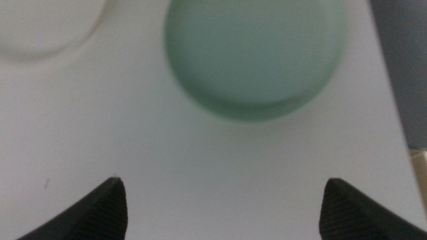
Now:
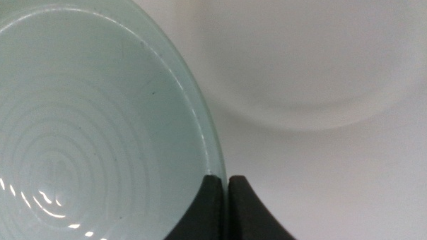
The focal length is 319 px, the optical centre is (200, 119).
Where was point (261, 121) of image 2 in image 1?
[28, 75]
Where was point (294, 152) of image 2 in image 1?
[54, 87]
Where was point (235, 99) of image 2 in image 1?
[7, 68]
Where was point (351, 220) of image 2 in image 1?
[98, 113]
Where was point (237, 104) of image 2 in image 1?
[10, 70]
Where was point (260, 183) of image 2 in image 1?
[39, 114]
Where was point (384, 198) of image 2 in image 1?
[113, 92]
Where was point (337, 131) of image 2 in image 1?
[76, 65]
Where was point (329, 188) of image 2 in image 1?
[81, 99]
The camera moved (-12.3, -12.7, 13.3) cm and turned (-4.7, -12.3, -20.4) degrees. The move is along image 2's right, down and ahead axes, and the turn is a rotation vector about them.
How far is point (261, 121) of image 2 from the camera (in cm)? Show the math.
In image 1: (28, 75)
Lens distortion: small
Without the rotation = (28, 75) rotated by (4.7, 12.3, 20.4) degrees = (133, 10)
Shift in x = 133 - 261 = -128 px
Pixels from centre = 133 - 200 = -67 px
Depth = (focal length · move right - pixels from centre · move ahead) / shift = (319 · (-12.3) - (-67) · 13.3) / (-128) = (-3923.7 - (-891.1)) / (-128) = -3032.6 / (-128) = 23.7 cm
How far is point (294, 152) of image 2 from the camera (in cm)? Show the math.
In image 1: (54, 87)
Lens distortion: small
Without the rotation = (54, 87) rotated by (4.7, 12.3, 20.4) degrees = (151, 29)
Shift in x = 151 - 294 = -143 px
Pixels from centre = 151 - 200 = -49 px
Depth = (focal length · move right - pixels from centre · move ahead) / shift = (319 · (-12.3) - (-49) · 13.3) / (-143) = (-3923.7 - (-651.7)) / (-143) = -3272 / (-143) = 22.9 cm
